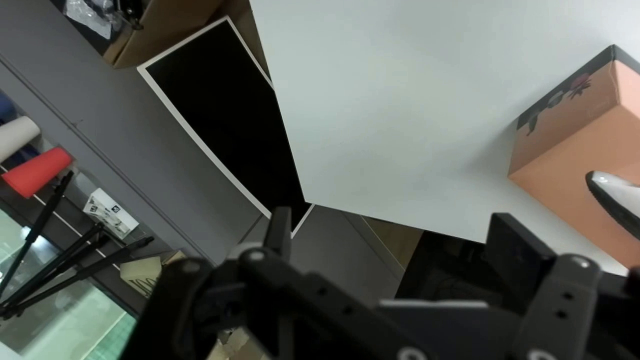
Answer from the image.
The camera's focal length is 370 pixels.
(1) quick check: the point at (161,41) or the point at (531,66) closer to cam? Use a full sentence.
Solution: Between the point at (161,41) and the point at (531,66), the one that comes first in depth is the point at (531,66).
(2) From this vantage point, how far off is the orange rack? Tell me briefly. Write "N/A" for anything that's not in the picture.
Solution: N/A
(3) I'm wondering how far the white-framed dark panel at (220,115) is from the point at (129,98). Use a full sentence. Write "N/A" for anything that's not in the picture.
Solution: The vector from the point at (129,98) to the white-framed dark panel at (220,115) has a length of 30.9 cm.
